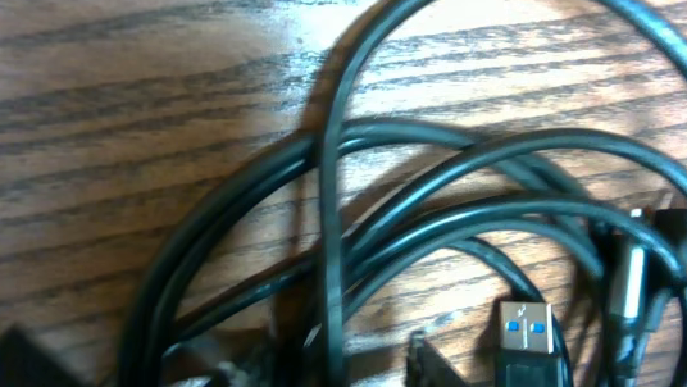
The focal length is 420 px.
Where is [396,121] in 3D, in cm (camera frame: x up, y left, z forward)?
(1.5, -1.1, 9.0)

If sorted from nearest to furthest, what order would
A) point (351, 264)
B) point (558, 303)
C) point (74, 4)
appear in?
point (74, 4), point (351, 264), point (558, 303)

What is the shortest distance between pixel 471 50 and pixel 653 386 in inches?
5.25

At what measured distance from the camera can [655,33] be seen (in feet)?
0.343

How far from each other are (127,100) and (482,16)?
0.075 metres

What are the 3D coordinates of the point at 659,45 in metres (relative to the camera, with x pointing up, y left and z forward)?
(0.038, -0.080, 0.106)

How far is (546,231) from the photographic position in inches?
4.06

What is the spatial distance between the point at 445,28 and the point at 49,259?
0.302 feet

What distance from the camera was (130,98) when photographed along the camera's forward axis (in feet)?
0.250

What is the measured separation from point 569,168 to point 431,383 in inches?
2.76

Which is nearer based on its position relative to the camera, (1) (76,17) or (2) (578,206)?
(1) (76,17)

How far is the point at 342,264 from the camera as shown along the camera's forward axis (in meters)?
0.090

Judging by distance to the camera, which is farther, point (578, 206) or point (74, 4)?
point (578, 206)

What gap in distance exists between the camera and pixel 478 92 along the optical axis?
0.096m

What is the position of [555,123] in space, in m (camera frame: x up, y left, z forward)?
(0.017, -0.053, 0.104)

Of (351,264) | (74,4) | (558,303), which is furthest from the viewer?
(558,303)

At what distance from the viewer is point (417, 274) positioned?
102mm

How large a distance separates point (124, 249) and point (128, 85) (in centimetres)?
3.1

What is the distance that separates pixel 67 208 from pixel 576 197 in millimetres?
110

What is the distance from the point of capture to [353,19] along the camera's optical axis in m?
0.084

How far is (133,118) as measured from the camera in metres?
0.077

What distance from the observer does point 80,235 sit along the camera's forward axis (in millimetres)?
79

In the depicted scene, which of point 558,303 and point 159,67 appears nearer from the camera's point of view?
point 159,67
